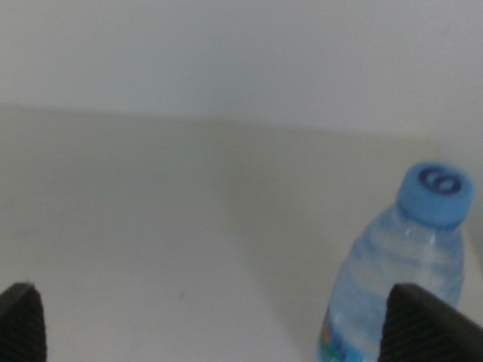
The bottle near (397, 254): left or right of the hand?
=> Right
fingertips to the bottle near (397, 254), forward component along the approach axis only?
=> 155 millimeters
